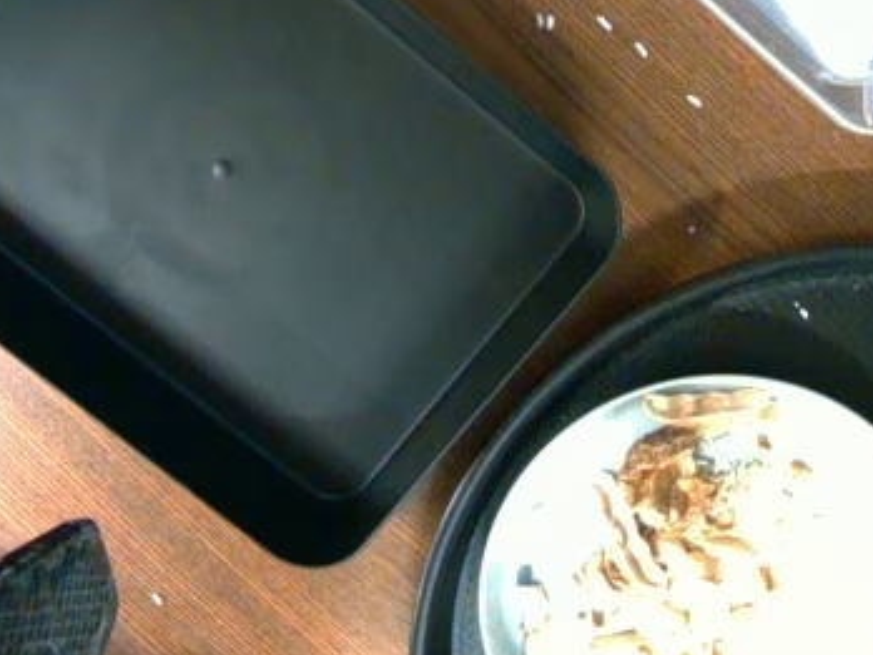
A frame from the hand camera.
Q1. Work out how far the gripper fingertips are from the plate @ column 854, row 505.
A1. 11.1 inches

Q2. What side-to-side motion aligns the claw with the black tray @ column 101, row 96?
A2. Left by 6.5 inches

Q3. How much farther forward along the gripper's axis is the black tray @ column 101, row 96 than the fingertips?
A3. 9.8 inches

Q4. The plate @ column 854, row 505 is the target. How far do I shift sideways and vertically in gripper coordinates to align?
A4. Right by 5.5 inches, down by 6.2 inches

